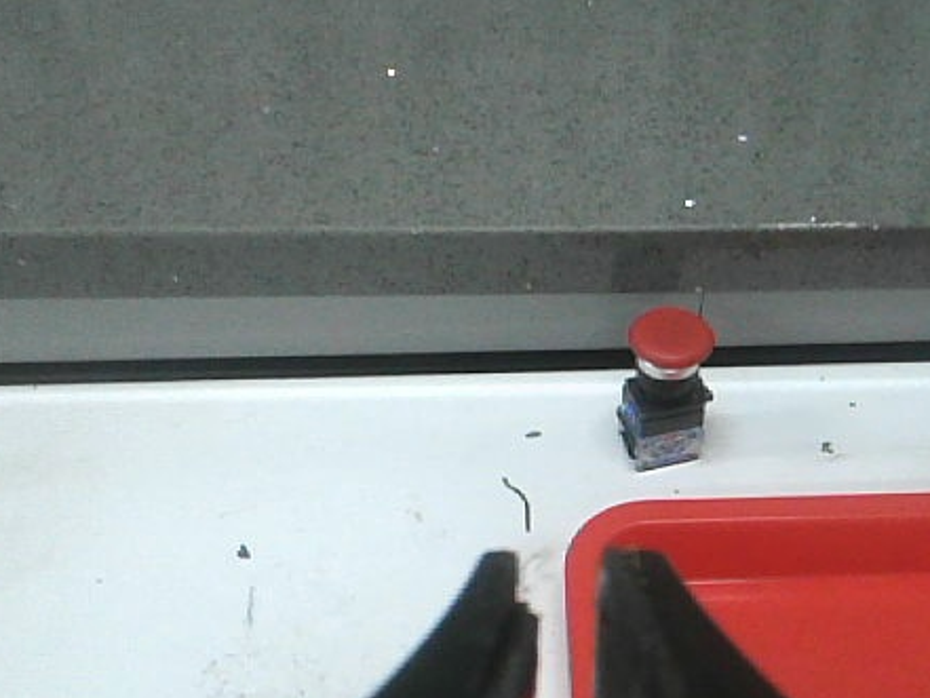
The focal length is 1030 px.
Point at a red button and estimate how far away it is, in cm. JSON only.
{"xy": [669, 338], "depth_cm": 45.6}
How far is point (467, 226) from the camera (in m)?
0.479
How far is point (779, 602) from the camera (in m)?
0.443
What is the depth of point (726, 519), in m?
0.438
